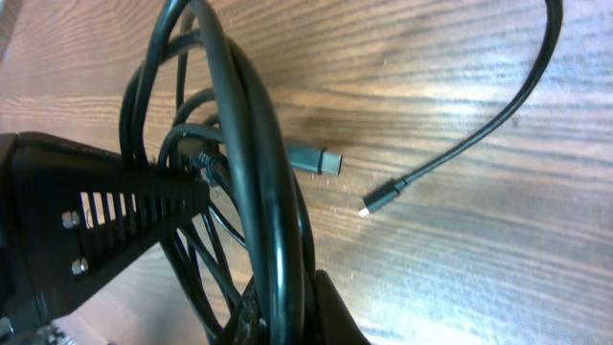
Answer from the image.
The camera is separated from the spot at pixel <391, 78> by 7.5 in.
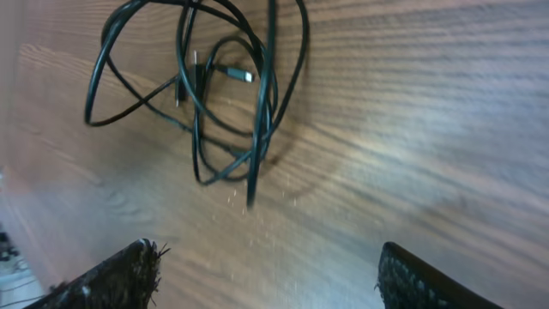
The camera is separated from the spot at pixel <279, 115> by 9.2 in.
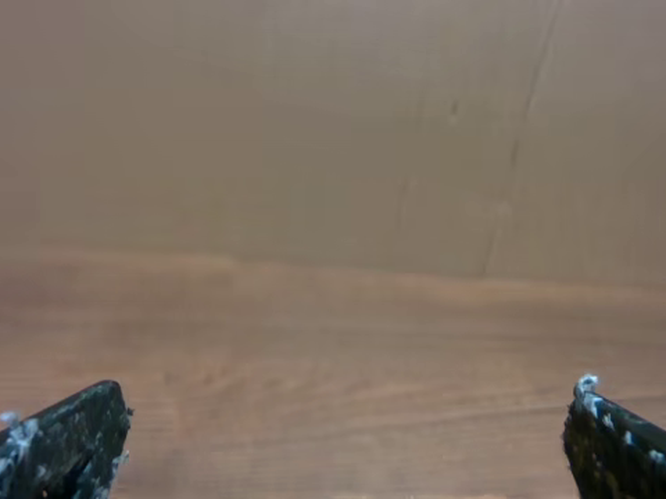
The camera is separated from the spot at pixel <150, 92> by 21.5 in.
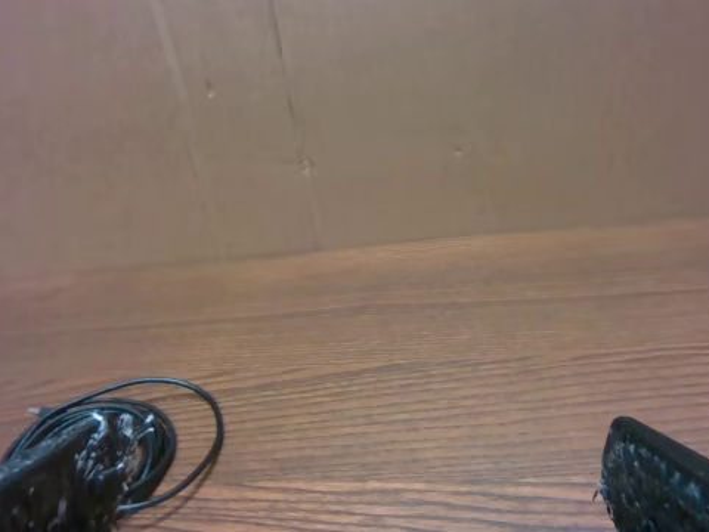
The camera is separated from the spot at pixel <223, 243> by 26.8 in.
